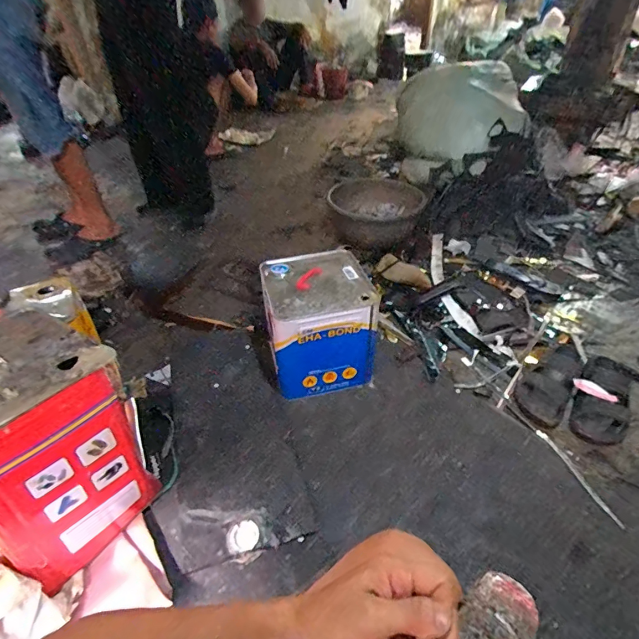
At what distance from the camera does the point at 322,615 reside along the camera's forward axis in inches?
11.28

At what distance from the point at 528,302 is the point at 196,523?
1.093 meters

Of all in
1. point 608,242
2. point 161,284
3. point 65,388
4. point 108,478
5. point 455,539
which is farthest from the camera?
point 608,242

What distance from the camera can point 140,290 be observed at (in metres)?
1.271

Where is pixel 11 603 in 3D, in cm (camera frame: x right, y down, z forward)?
(-41.2, 38.0, 53.8)

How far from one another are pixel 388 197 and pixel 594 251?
0.777 meters

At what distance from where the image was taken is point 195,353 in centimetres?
111.4

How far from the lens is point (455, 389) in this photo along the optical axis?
0.985 m

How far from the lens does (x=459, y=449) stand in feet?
2.827

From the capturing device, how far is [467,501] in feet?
2.576

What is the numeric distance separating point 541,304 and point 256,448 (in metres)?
0.953

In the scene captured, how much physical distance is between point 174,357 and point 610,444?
1.072m

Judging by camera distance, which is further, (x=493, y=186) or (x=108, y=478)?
(x=493, y=186)

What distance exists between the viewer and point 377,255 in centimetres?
145.1

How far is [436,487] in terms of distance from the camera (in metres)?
0.811

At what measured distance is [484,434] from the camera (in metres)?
0.886

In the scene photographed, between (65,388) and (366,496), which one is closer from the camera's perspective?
(65,388)

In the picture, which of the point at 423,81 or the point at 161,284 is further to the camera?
the point at 423,81

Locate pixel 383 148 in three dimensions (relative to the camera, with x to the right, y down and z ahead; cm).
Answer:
(37.3, -99.5, 234.2)

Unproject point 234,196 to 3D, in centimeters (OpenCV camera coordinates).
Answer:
(-33.1, -48.0, 156.7)

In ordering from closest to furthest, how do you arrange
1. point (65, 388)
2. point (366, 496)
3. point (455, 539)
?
point (65, 388)
point (455, 539)
point (366, 496)

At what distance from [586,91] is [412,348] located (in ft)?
5.471

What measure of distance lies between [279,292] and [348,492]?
441 millimetres
